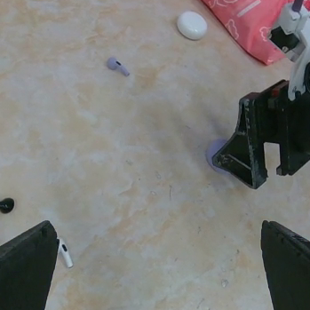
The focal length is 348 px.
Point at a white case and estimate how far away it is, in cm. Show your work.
Position in the image: (192, 25)
Edges: (181, 14), (203, 36)
Size in the image = √((203 − 181)² + (36 − 14)²) = 31 px
Real size ≈ 4.8 cm
Depth = focal length × real size / size in the image = 348 × 4.8 / 31 = 53.9 cm
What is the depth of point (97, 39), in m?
0.481
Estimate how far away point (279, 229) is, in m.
0.132
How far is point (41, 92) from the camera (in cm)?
41.4
